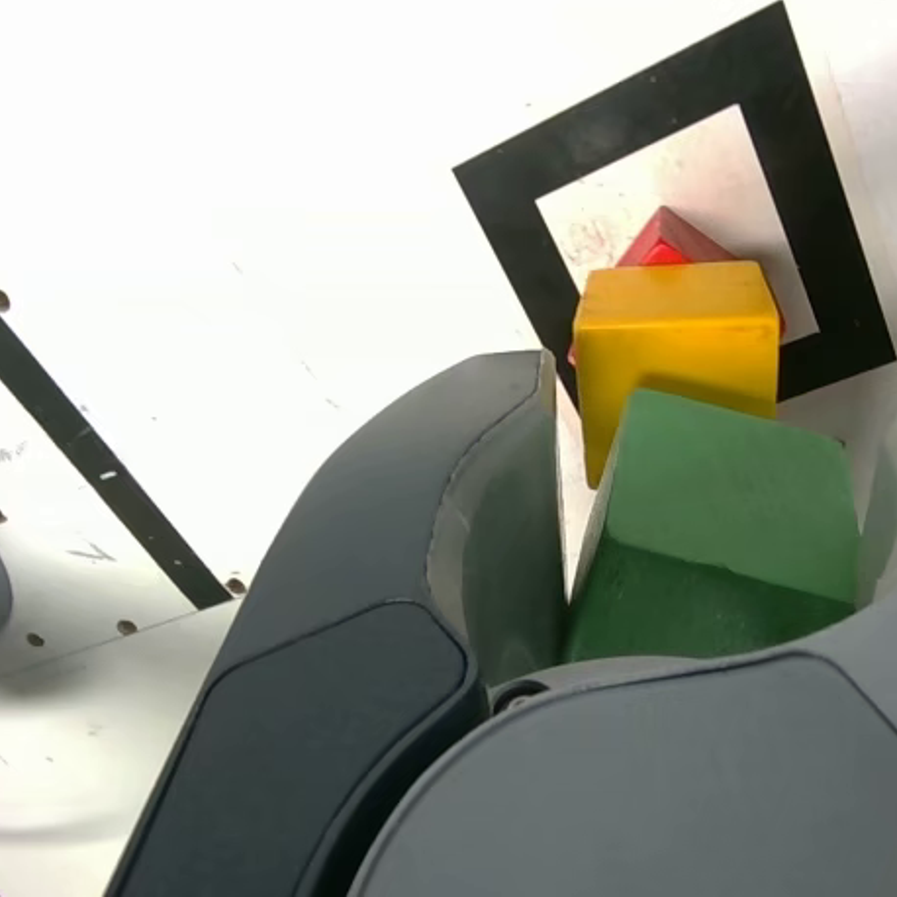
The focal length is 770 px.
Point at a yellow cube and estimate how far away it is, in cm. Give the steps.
Pixel: (688, 330)
Opposite edges: (579, 379), (778, 363)
Span in pixels = √((778 - 579)² + (379 - 363)²) = 200 px
Actual span ≈ 3.9 cm
Distance = focal length × actual span / span in pixels = 770 × 3.9 / 200 = 15.0 cm
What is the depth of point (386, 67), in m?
0.21
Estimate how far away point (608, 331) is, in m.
0.15
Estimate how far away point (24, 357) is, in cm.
27.1
